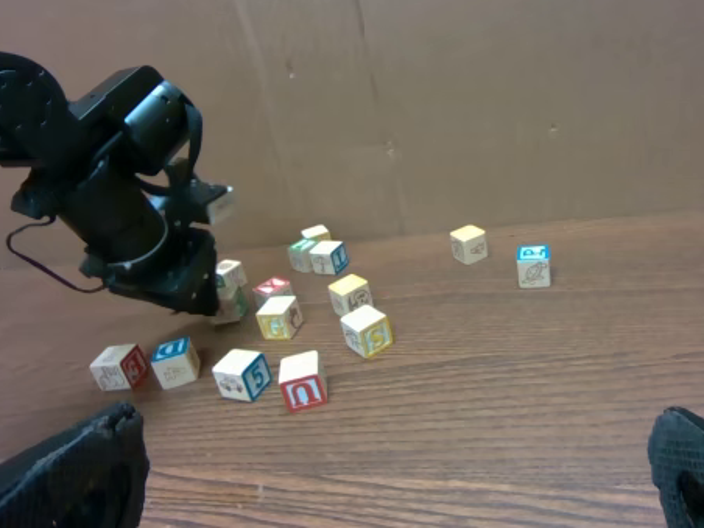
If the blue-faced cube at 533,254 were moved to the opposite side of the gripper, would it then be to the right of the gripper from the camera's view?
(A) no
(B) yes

(A)

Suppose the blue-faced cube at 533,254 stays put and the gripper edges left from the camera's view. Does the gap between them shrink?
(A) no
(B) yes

(A)

